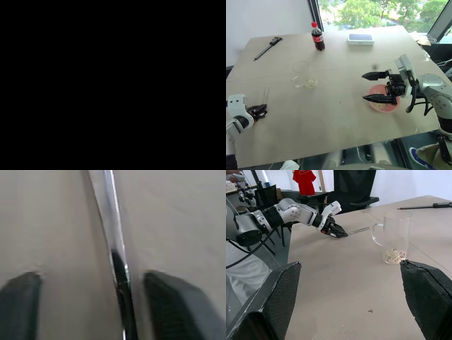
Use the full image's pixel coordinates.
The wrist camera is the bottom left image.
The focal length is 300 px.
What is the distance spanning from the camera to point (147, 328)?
102 mm

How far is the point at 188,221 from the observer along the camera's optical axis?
111 millimetres

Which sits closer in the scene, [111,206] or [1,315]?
[1,315]

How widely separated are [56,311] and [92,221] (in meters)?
0.035

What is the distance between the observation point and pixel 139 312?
10.5cm

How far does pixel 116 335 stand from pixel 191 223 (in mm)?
46

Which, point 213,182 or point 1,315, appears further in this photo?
point 213,182

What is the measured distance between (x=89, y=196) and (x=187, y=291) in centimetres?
4.8

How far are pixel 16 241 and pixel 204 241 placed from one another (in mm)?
65

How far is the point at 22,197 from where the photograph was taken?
0.361ft

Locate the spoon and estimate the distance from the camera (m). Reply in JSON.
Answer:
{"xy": [104, 191], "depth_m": 0.112}

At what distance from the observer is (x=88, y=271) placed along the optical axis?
0.105 m

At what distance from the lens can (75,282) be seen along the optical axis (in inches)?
4.04

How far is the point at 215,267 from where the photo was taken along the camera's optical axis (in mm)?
105

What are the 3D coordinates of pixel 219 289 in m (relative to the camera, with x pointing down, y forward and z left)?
(0.011, 0.102, -0.033)

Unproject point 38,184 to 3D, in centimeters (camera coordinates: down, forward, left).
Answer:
(-2.7, 11.2, 2.8)

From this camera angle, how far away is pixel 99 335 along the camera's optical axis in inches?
3.97
